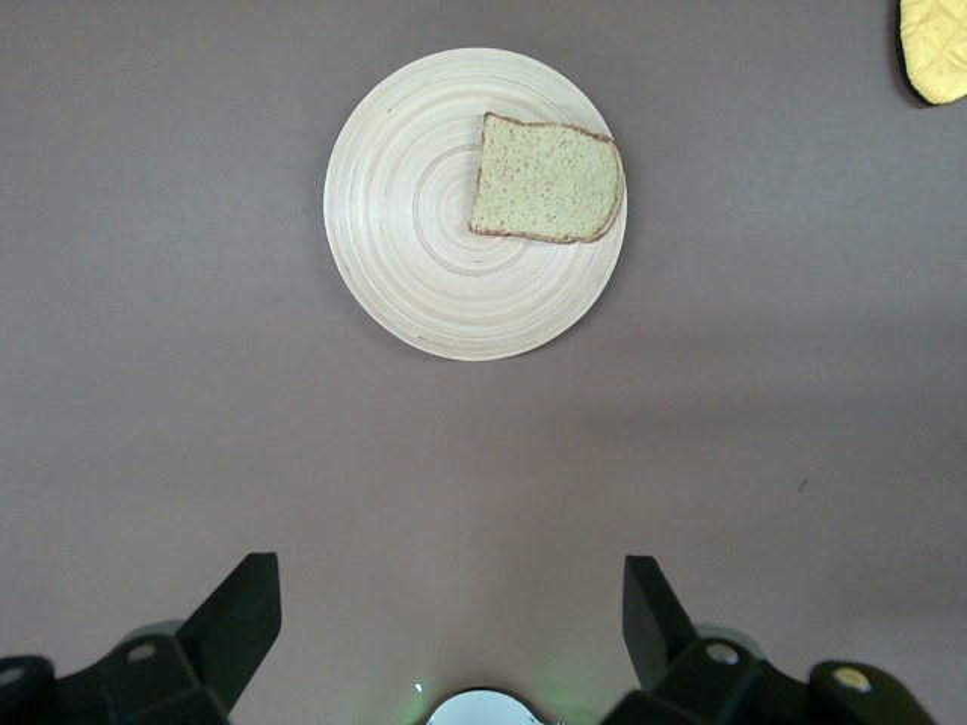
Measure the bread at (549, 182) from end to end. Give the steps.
Real size ≈ 14.5 cm
Edge pixels: (478, 172), (623, 193)
Size in pixels = √((623 - 478)² + (193 - 172)²) = 147 px
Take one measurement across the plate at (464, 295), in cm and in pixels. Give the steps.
Real size ≈ 30.0 cm
Edge pixels: (435, 55), (512, 354)
Size in pixels = √((512 - 435)² + (354 - 55)²) = 309 px
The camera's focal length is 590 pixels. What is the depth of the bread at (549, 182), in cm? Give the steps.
Distance from the camera = focal length · real size / size in pixels = 590 · 14.5 / 147 = 58.2 cm
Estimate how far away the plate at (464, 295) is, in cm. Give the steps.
Distance from the camera = focal length · real size / size in pixels = 590 · 30.0 / 309 = 57.3 cm
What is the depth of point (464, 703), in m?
0.706
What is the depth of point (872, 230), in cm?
60.8
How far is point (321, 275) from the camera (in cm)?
63.5
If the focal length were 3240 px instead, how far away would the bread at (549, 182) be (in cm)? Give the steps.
Distance from the camera = focal length · real size / size in pixels = 3240 · 14.5 / 147 = 319.6 cm
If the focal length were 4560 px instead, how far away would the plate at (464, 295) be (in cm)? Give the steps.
Distance from the camera = focal length · real size / size in pixels = 4560 · 30.0 / 309 = 442.7 cm
